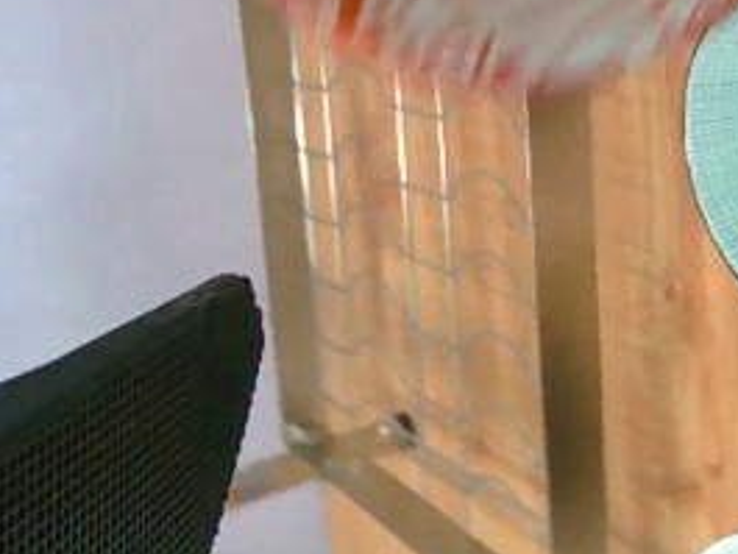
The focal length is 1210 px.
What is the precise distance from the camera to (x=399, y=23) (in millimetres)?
165

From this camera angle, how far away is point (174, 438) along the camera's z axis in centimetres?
13.1

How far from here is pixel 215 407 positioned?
0.469 feet

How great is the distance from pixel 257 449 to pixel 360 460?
0.208 m

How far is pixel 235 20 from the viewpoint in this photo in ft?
2.788

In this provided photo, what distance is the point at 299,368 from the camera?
2.819ft

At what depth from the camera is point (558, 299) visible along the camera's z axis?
1.530ft

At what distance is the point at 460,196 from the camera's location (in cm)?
65.6

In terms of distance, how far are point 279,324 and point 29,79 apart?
0.729 ft

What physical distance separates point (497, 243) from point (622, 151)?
5.07 inches

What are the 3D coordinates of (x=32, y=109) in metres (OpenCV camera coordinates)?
(-0.206, -0.107, 0.803)

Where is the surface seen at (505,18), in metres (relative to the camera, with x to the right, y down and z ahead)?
(0.018, -0.035, 0.159)

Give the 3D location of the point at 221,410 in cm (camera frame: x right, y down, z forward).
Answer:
(-1.6, 1.5, 14.4)

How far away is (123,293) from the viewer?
0.853 meters

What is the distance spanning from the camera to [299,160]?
81.8cm
